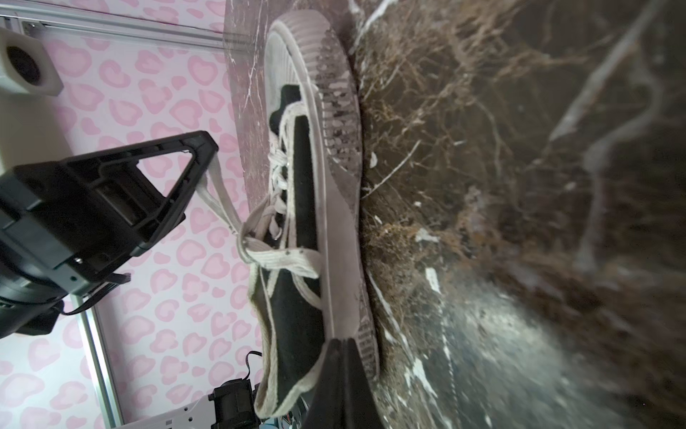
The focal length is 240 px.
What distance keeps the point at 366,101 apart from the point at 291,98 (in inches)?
1.66

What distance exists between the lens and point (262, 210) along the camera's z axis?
16.9cm

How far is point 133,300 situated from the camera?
630 mm

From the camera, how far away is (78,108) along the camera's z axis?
0.554 meters

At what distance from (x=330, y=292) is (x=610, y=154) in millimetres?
124

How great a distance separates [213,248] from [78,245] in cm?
61.9

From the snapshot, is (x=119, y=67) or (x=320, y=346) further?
(x=119, y=67)

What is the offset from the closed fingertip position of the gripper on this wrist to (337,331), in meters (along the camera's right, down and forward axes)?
(-0.002, 0.015, 0.051)

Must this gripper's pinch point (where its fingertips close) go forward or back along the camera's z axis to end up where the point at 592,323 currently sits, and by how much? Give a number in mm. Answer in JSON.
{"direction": "back", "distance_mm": 28}

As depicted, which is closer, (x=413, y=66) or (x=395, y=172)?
(x=413, y=66)

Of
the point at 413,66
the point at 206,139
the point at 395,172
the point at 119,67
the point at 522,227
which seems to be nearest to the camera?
the point at 522,227

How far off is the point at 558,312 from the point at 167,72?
847mm

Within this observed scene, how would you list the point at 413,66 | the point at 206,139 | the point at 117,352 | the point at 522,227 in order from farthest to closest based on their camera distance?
the point at 117,352 > the point at 206,139 > the point at 413,66 > the point at 522,227

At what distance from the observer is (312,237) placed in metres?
0.135

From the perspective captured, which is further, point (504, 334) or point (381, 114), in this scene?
point (381, 114)

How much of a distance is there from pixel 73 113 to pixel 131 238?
660 mm

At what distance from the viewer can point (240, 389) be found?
453 millimetres

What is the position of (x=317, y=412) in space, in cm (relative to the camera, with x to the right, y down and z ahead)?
(-0.6, 4.6, 6.0)

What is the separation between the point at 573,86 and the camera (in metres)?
0.062

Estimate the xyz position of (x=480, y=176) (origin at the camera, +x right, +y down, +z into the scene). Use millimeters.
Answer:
(50, -13, 87)

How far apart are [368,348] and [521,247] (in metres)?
0.114

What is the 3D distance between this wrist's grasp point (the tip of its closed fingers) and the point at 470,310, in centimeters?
5.6

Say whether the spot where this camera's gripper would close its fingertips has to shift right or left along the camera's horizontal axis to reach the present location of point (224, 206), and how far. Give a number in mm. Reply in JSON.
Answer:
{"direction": "left", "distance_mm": 85}

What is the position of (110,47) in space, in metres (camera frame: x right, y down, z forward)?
(-0.548, -0.373, 0.568)

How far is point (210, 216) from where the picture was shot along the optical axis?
70.2cm

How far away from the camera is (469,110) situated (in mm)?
87

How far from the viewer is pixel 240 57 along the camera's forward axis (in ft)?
1.426
